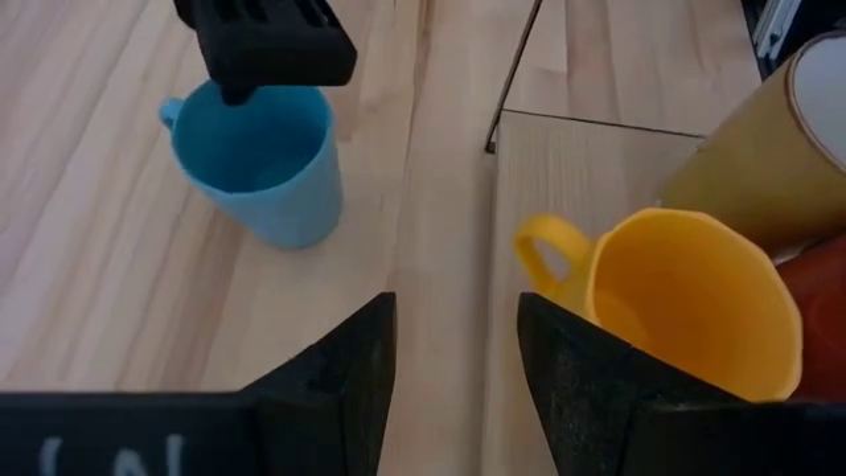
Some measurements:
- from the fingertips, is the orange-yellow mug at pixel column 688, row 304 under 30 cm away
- yes
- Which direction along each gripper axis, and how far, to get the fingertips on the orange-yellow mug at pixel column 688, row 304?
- 12.3 cm right, 4.8 cm down, 9.7 cm forward
